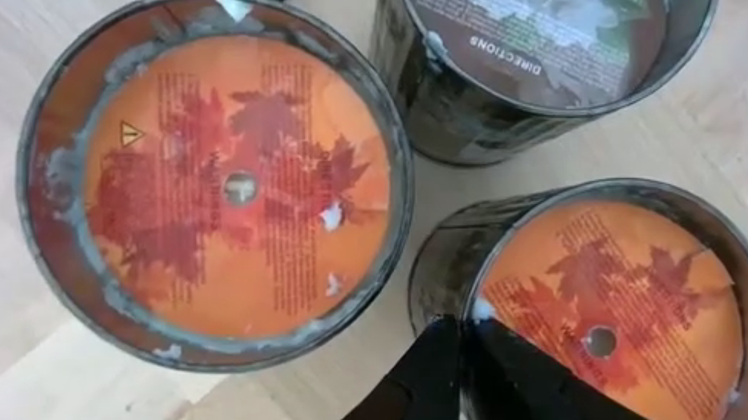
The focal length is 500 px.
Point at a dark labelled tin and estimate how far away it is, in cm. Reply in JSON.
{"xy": [216, 167], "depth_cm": 11.3}
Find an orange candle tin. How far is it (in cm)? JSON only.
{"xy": [606, 264], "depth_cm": 12.3}
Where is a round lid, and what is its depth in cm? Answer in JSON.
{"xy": [547, 26], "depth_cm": 11.4}
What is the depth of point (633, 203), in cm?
12.1
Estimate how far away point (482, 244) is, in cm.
11.6
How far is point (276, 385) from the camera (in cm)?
32.5
